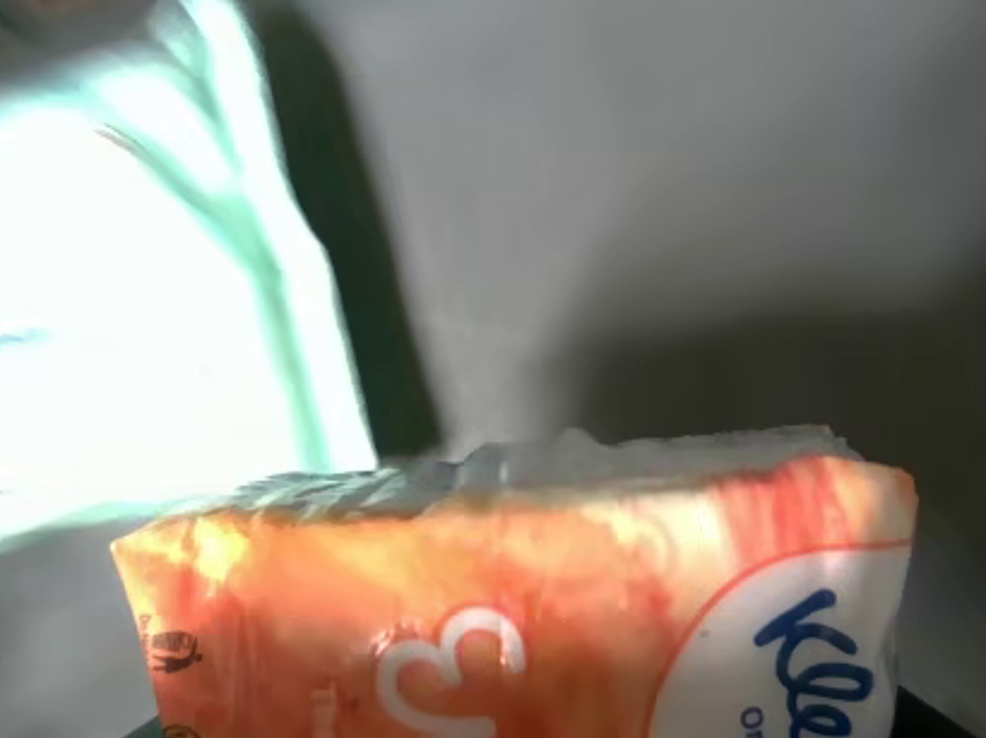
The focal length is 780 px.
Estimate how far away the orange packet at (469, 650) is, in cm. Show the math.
Physical size ~ 6.5 cm
Opposite edges: (146, 655), (889, 644)
Size in the image = sqrt((889 - 146)**2 + (655 - 644)**2) = 743 px
Depth = focal length * physical size / size in the image = 780 * 6.5 / 743 = 6.8 cm
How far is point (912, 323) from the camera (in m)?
0.139
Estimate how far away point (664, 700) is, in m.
0.065
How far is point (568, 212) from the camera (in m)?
0.140
